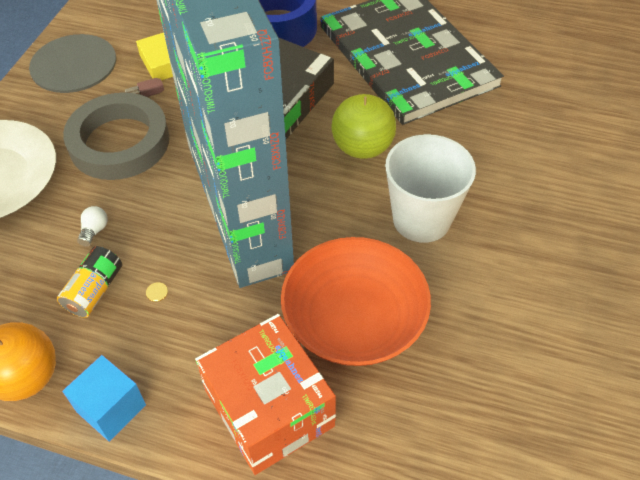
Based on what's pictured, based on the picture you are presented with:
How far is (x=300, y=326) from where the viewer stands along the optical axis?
666 mm

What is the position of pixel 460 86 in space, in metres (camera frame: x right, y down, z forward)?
(0.163, -0.178, 0.854)

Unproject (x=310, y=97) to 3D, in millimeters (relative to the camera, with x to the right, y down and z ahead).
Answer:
(-11, -162, 837)

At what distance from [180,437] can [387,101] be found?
444mm

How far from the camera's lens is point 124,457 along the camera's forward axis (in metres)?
0.612

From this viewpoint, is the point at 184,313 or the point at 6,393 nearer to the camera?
the point at 6,393

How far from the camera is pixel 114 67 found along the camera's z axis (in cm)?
90.4

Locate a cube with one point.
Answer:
(105, 397)

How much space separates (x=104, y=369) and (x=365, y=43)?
50.9cm

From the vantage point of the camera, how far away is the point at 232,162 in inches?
22.53

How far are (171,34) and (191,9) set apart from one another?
4.50 inches

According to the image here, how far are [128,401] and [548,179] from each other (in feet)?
1.587

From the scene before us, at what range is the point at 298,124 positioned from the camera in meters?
0.839

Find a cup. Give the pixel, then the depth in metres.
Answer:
(430, 179), 0.753 metres

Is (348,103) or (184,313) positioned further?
(348,103)

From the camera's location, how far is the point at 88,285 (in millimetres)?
678

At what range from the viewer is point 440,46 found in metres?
0.896

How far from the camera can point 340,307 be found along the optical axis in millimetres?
692

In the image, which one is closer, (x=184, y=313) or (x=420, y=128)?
(x=184, y=313)
